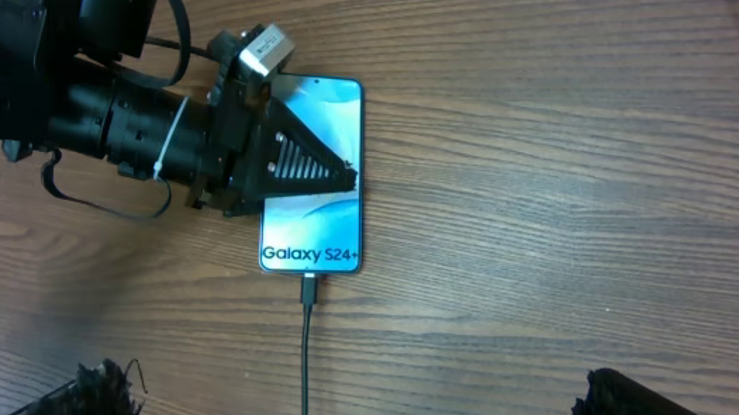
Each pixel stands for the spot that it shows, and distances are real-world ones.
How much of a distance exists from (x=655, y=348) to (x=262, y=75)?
320 millimetres

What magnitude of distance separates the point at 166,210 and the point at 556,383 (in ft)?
1.146

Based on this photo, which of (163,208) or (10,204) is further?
(10,204)

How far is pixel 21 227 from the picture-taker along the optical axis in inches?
17.87

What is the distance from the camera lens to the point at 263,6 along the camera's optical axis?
0.424 metres

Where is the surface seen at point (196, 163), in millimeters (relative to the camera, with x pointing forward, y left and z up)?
(287, 109, 27)

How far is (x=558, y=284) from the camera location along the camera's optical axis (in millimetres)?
318

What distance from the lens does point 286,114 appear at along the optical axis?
306mm

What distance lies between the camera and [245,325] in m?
0.373

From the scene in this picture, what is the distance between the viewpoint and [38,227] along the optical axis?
1.471 feet

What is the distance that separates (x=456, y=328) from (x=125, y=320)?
11.51 inches

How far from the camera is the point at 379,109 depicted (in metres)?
0.376

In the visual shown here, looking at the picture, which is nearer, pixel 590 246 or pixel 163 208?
pixel 590 246

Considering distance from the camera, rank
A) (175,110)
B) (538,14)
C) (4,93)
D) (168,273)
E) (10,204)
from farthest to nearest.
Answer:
(10,204) > (168,273) > (538,14) > (175,110) > (4,93)

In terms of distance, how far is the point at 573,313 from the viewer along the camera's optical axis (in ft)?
1.024

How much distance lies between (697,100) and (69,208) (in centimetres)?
54.0

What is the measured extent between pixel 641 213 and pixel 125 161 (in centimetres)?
34.1

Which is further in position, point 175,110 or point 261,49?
point 261,49

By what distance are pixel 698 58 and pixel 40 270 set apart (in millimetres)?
588

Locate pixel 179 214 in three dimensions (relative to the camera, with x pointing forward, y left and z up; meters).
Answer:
(0.408, 0.171, -0.006)

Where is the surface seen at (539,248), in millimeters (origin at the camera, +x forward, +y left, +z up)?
(326, -122, -29)

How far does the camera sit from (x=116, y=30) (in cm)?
25.9

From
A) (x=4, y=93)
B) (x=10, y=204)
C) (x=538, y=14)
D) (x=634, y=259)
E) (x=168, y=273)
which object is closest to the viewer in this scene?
(x=4, y=93)
